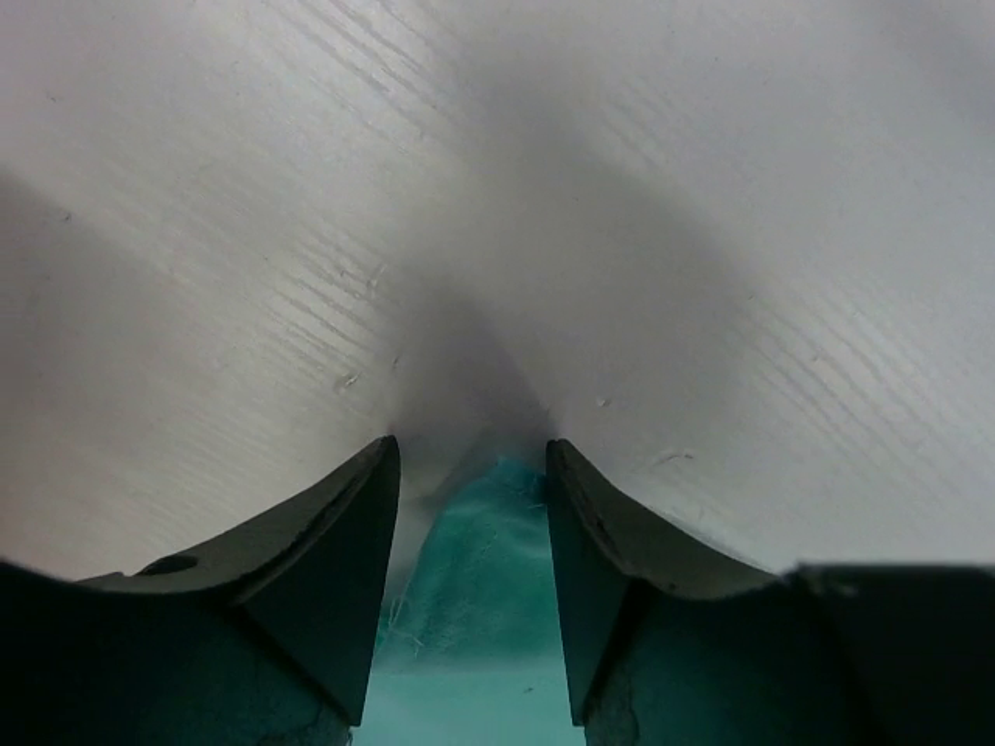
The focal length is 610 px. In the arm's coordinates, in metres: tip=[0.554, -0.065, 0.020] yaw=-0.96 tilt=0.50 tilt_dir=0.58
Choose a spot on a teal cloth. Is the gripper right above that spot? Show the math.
Teal cloth: pixel (468, 661)
Where the gripper would land: (474, 445)
Gap right in the image ≈ -0.002 m
Gap up in the image ≈ -0.072 m
Image right, in the arm's axes = (cos(yaw), sin(yaw)) = (cos(-0.96), sin(-0.96)) = (0.574, -0.819)
Image up, in the arm's axes = (-sin(yaw), cos(yaw)) = (0.819, 0.574)
Move = gap right · image right + gap up · image up = -0.002 · (0.574, -0.819) + (-0.072) · (0.819, 0.574) = (-0.060, -0.040) m
Goal = tip + move = (0.554, -0.065) + (-0.060, -0.040) = (0.494, -0.105) m
Length of the move = √((-0.060)² + (-0.040)²) = 0.072 m
Lined up (within 0.02 m)? 0.072 ≥ 0.02, so no
